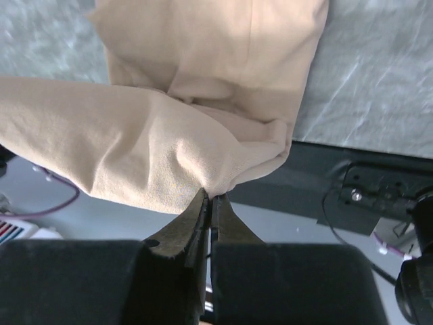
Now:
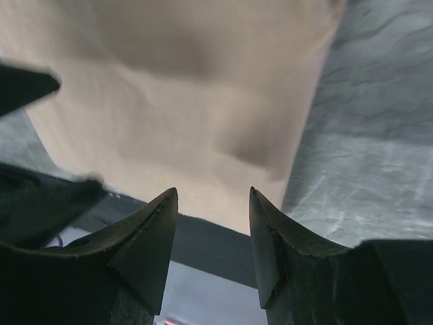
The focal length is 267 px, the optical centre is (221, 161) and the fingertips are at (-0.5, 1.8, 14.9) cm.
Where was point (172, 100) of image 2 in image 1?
out of view
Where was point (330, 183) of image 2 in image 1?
[361, 71]
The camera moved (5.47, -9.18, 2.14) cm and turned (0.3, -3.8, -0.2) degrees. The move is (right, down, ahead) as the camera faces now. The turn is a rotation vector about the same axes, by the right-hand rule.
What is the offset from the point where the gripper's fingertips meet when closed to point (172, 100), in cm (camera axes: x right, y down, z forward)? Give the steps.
In image 1: out of view, so can't triangulate
Depth by eye ≈ 19.2 cm
Right of the camera = (x − centre x) × depth ÷ focal length = (172 − 221) × 19.2 ÷ 267 = -3.5 cm
Down from the camera = (y − centre y) × depth ÷ focal length = (100 − 161) × 19.2 ÷ 267 = -4.4 cm
From the fingertips = (right, down, depth) − fingertips = (-3.5, -4.4, 19.2) − (-0.5, 1.8, 14.9) = (-3.0, -6.2, 4.3) cm
Between the fingers? no
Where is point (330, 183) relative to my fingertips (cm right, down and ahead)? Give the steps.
In image 1: (361, 71)
Lens distortion: small
Without the rotation = (361, 71) rotated by (-0.3, 3.8, 0.2) degrees = (384, 70)
Shift in y = 70 − 183 = -113 px
Pixels from centre = 70 − 161 = -91 px
Depth = (focal length × move down − pixels from centre × move ahead) ÷ shift = (267 × (-9.18) − (-91) × 2.14) ÷ (-113) = (-2451.06 − (-194.74)) ÷ (-113) = -2256.32 ÷ (-113) = 20.0 cm
Right of the camera = (x − centre x) × depth ÷ focal length = (330 − 221) × 20.0 ÷ 267 = 8.2 cm
Down from the camera = (y − centre y) × depth ÷ focal length = (183 − 161) × 20.0 ÷ 267 = 1.6 cm
From the fingertips = (right, down, depth) − fingertips = (8.2, 1.6, 20.0) − (-0.5, 1.8, 14.9) = (8.7, -0.2, 5.1) cm
Between the fingers? no
